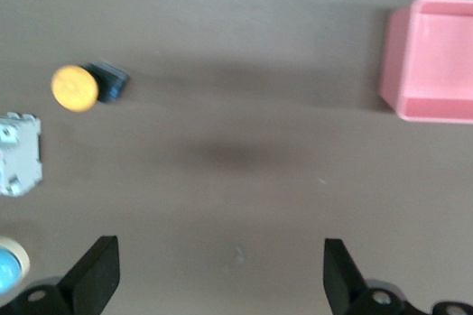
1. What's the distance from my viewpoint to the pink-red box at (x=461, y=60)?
379 mm
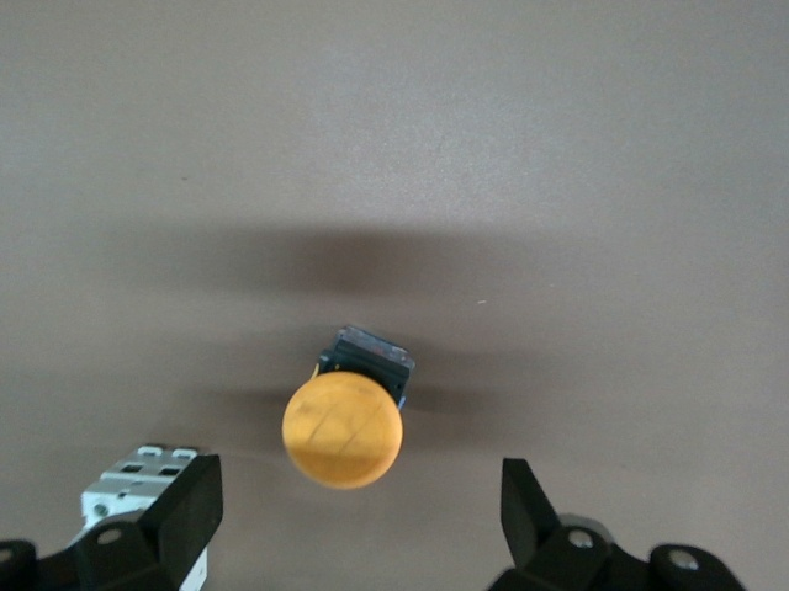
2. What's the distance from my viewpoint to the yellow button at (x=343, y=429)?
152 mm
